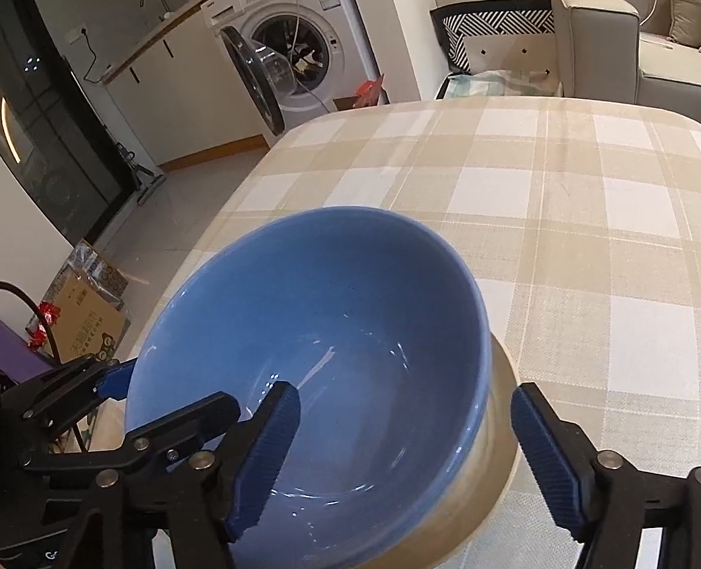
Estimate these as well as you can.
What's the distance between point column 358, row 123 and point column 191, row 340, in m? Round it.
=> I get 0.45m.
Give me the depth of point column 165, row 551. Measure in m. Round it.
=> It's roughly 0.21m from the lens.
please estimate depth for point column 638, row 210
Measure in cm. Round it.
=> About 24cm.
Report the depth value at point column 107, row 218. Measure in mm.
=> Its depth is about 1961mm.
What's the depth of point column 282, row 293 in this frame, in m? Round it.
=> Around 0.20m.
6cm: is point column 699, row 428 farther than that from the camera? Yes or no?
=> Yes.
